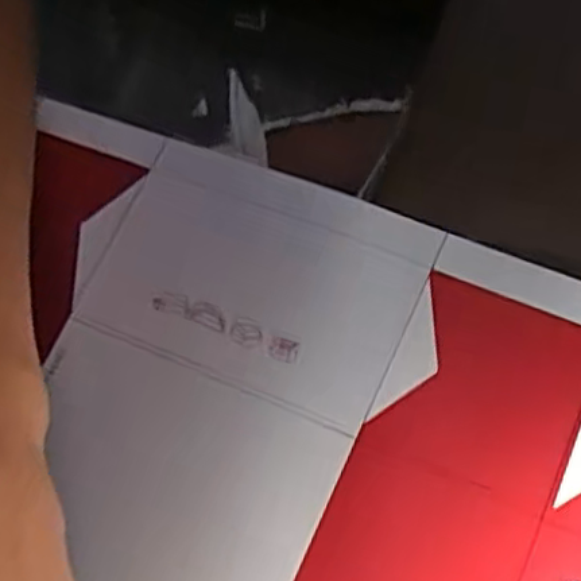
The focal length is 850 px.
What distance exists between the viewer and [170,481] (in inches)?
11.70

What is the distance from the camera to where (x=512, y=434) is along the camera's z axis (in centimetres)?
27.4

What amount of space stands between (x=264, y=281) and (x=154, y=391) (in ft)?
0.18

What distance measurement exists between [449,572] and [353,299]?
0.10m

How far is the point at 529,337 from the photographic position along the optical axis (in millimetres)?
284

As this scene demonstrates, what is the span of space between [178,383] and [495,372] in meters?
0.11

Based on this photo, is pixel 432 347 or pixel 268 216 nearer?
pixel 432 347

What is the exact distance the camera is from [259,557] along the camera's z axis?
28.3 centimetres

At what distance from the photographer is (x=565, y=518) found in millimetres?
264

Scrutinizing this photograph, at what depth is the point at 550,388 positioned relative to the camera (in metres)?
0.28

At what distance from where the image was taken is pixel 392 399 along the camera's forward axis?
11.26 inches

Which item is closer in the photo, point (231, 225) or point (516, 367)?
point (516, 367)

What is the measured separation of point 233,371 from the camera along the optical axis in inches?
11.99

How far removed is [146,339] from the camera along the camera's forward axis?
31.9 cm

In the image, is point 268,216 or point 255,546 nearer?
point 255,546

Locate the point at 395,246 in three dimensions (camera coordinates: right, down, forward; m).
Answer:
(0.038, -0.016, 0.304)

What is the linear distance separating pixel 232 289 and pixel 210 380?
0.110 feet

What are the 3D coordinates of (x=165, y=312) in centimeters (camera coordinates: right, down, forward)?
(-4.5, 0.8, 31.9)

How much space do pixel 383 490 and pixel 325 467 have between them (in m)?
0.02

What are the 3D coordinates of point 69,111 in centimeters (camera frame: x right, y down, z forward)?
(-9.1, -7.5, 36.8)

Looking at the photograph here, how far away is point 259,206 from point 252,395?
0.07 m
